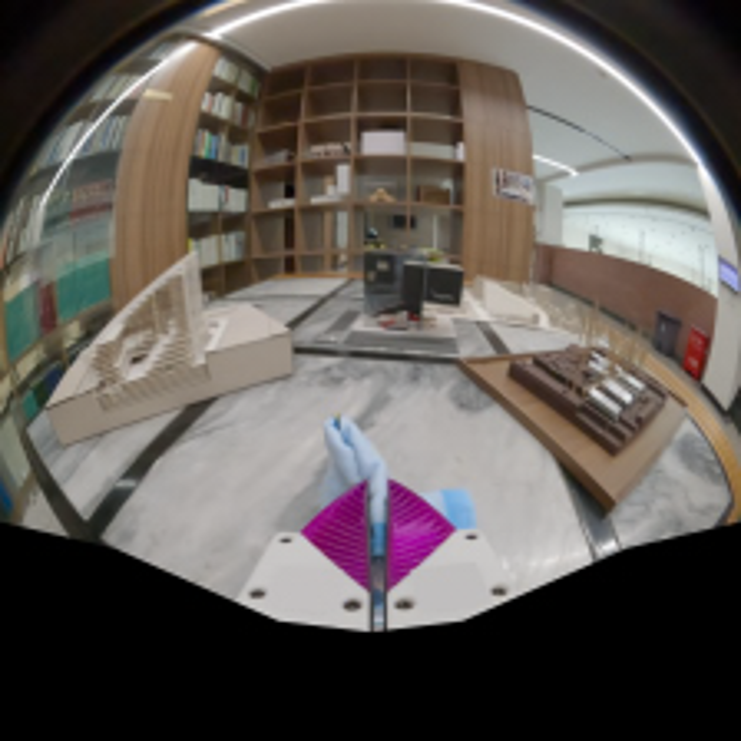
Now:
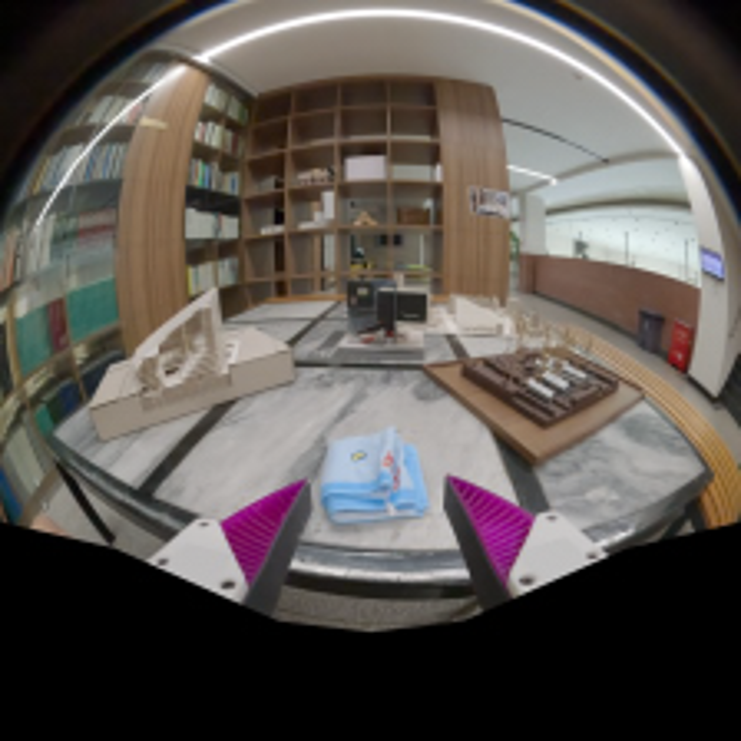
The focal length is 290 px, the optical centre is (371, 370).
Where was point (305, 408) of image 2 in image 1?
[306, 416]
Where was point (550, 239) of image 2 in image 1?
[567, 232]
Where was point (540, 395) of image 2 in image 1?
[606, 410]
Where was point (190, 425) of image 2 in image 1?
[154, 432]
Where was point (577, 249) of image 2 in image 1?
[592, 244]
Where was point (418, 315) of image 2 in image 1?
[451, 296]
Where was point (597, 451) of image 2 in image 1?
[661, 485]
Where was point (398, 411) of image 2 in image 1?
[435, 427]
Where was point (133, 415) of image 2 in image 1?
[93, 415]
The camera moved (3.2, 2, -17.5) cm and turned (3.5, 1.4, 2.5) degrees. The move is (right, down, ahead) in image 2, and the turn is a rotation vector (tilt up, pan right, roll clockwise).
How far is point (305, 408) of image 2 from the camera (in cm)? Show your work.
Match in image 1: (306, 416)
Lens distortion: small
Without the rotation = (306, 416) rotated by (-3.5, -1.4, -2.5) degrees = (300, 438)
Disparity in y = 438 − 408 = 30 px
Pixels from centre = 438 − 370 = 68 px
Depth = (focal length × move down − pixels from centre × move ahead) / disparity = (290 × 2 − 68 × (-17.5)) / 30 = (580 − (-1190)) / 30 = 1770 / 30 = 59.0 cm
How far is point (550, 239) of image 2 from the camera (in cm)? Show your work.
Match in image 1: (567, 232)
Lens distortion: too large to triangulate
Depth by eye ≈ 605.7 cm
